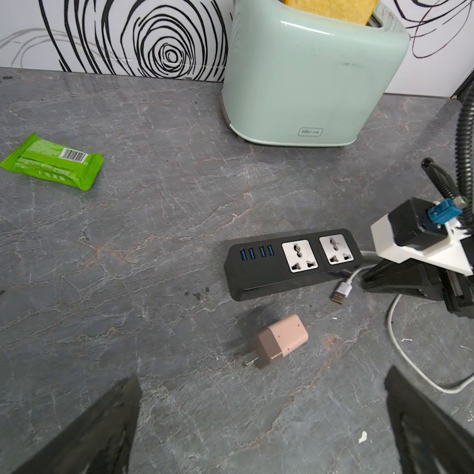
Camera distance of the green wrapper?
around 28.8 centimeters
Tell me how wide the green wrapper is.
around 4.1 centimeters
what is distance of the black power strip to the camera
around 28.0 centimeters
